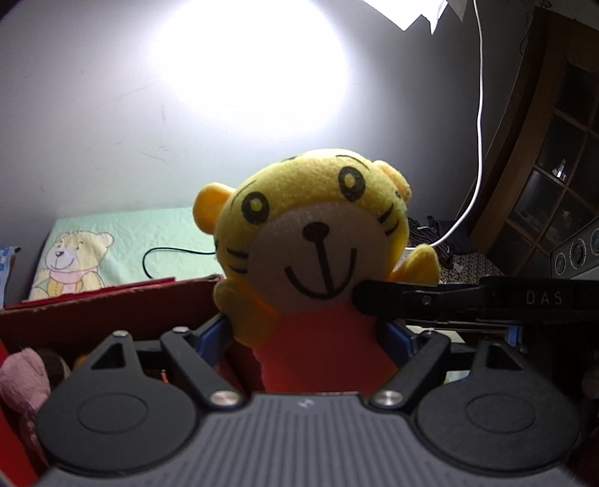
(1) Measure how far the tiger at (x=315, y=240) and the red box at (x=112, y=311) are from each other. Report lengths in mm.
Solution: 253
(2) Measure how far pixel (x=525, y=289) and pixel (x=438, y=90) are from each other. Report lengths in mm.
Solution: 975
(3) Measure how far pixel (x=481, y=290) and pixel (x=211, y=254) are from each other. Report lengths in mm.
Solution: 497
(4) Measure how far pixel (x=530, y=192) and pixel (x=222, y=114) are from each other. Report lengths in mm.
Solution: 1489
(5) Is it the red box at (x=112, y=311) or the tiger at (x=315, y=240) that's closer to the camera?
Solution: tiger
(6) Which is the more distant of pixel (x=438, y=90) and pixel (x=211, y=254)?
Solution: pixel (x=438, y=90)
